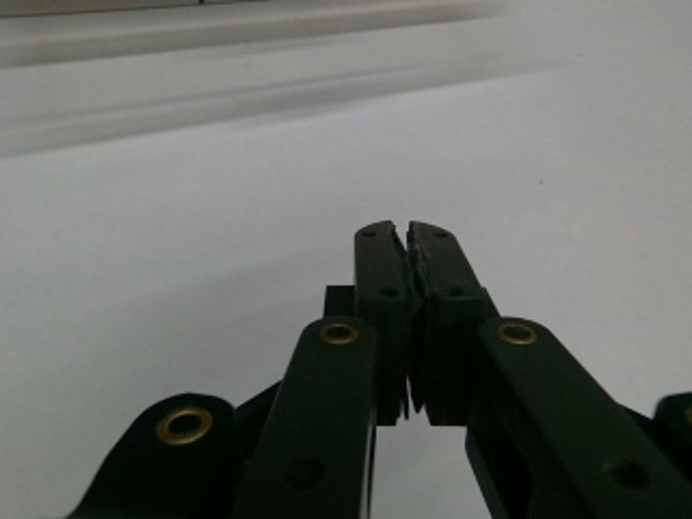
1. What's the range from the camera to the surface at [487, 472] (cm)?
roughly 7.4 centimetres
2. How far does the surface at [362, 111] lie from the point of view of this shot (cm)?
roughly 20.5 centimetres
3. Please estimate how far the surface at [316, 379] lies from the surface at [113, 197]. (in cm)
roughly 13.7 centimetres
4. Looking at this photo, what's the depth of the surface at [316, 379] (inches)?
roughly 2.6 inches
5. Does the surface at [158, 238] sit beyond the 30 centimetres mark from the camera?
nope
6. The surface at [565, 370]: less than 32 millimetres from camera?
nope
